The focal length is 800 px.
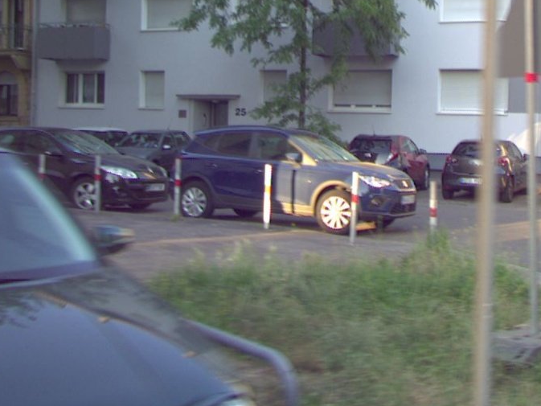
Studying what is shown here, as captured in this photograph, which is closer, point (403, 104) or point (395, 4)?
point (395, 4)

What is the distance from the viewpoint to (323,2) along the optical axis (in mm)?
26192

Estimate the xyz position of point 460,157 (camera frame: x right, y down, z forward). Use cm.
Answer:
(460, -106, 1900)

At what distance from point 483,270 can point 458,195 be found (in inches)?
510

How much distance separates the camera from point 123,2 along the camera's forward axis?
2965 centimetres

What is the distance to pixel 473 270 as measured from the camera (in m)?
7.39

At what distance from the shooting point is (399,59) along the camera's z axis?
25.2 m

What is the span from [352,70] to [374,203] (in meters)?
10.5

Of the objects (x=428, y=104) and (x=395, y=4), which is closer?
(x=395, y=4)

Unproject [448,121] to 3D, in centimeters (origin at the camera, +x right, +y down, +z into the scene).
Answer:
(559, -243, 2453)

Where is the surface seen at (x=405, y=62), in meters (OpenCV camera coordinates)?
(4.35, -4.33, 25.11)

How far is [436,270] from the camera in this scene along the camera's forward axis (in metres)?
7.15

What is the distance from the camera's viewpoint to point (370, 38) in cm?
2243

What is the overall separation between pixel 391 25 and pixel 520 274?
45.4ft

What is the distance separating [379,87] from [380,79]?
0.23 metres

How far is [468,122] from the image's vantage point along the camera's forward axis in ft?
80.0

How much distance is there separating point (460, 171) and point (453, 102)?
650 cm

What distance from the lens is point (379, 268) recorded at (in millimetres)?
6998

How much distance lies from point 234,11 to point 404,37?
562 centimetres

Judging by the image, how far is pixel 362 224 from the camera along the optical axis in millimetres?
12794
